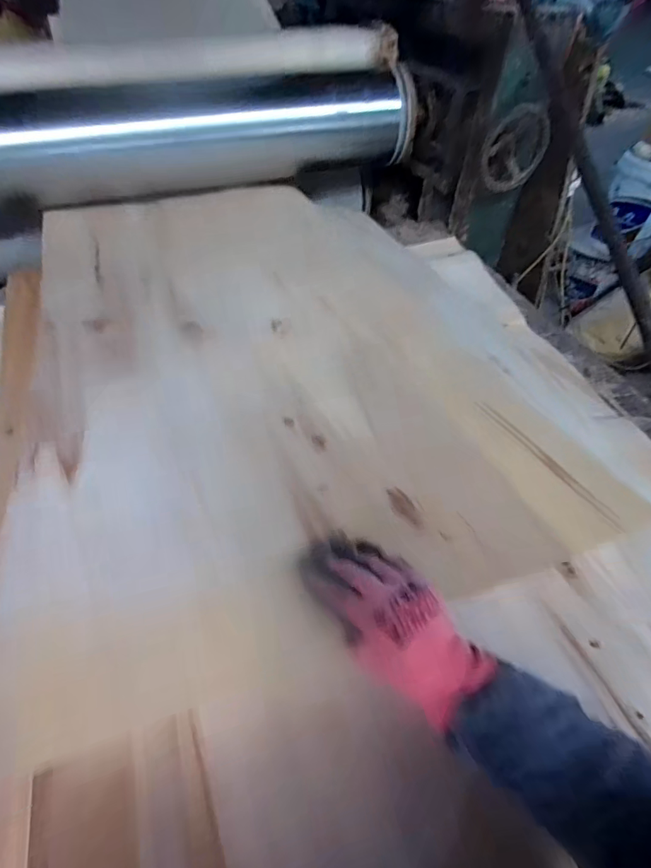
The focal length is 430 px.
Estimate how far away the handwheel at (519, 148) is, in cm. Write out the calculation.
Edge pixels: (547, 109), (484, 186)
Actual size: about 22.2 cm
Apparent size = sqrt((547 - 484)^2 + (186 - 109)^2) = 99 px
Depth = focal length * actual size / apparent size = 430 * 22.2 / 99 = 96.4 cm
